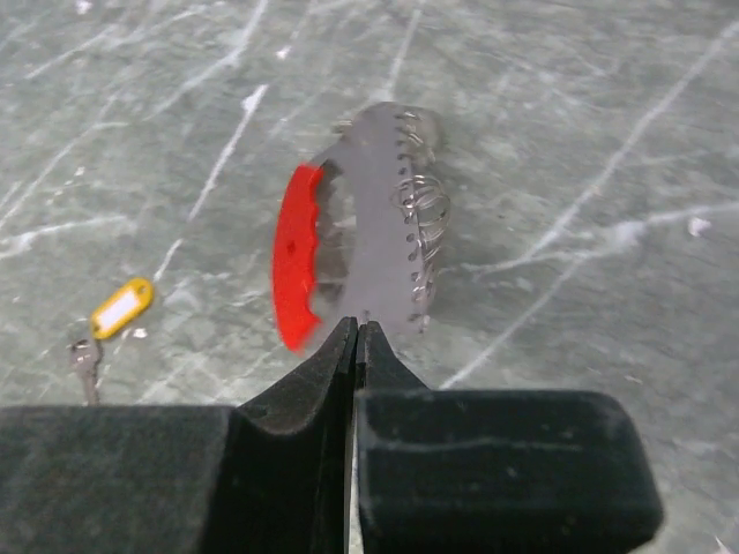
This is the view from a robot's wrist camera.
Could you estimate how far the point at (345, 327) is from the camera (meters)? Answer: Its depth is about 0.134 meters.
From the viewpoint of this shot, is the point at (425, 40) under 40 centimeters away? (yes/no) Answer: Yes.
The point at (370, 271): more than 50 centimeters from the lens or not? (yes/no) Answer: No.
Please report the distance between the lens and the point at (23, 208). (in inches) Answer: The point at (23, 208) sits about 12.6 inches away.
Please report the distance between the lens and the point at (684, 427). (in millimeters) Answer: That's 207 millimeters.
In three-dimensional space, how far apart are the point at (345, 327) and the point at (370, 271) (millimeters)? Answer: Roughly 93 millimeters in a straight line.
